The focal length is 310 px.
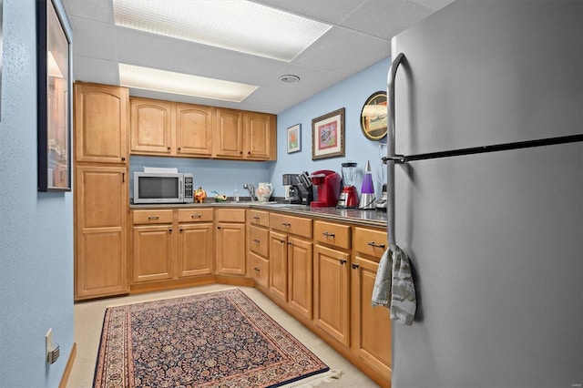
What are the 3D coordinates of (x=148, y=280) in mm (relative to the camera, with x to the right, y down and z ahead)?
(-1541, 930, 3322)

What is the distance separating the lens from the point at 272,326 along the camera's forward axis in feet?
8.00

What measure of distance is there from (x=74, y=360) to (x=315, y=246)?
171cm

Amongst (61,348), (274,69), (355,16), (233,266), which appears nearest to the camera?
(61,348)

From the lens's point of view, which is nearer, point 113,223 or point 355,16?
point 355,16

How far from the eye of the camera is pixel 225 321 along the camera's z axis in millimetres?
2518

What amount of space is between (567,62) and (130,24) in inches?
94.4

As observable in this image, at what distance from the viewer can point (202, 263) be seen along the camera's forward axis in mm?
3566

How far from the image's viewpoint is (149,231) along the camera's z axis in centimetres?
333

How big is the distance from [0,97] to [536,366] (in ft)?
4.95

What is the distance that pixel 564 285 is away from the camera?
70cm

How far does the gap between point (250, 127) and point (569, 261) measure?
3860mm

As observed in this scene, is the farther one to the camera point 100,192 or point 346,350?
point 100,192

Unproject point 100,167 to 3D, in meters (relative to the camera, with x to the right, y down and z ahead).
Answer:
(-1.92, -0.27, 3.09)

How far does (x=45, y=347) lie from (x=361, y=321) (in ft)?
5.00

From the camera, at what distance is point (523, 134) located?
756 mm

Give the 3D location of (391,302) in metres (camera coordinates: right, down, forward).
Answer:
(0.35, 0.38, 1.07)

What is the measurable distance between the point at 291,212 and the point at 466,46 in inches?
71.8

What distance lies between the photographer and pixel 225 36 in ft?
7.53

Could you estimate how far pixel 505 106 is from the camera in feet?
2.59

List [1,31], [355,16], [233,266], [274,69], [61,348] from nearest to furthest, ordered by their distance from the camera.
[1,31], [61,348], [355,16], [274,69], [233,266]

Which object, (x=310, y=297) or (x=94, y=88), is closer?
(x=310, y=297)

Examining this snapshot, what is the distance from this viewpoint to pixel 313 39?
2293mm
